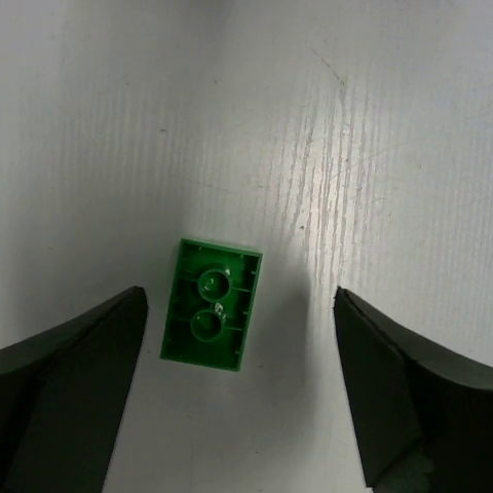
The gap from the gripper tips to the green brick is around 0.5 inches.
